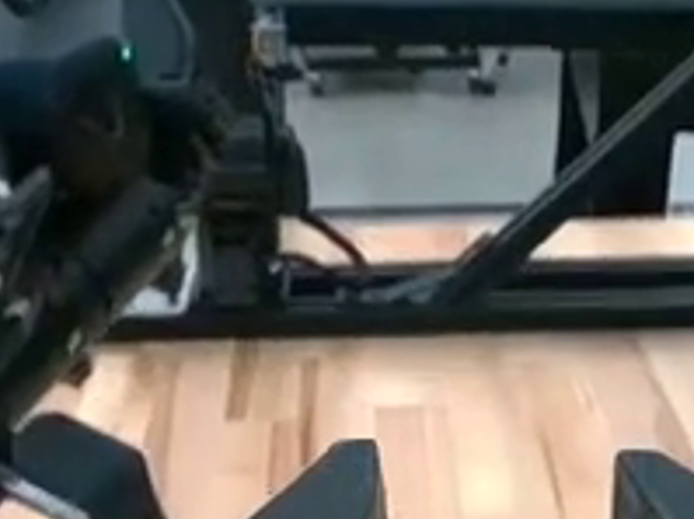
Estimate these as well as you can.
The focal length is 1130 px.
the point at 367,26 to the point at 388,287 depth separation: 23.8 cm
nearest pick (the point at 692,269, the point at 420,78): The point at 692,269
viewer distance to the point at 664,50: 101.9 cm
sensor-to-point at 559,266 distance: 78.2 cm
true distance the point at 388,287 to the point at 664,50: 41.7 cm
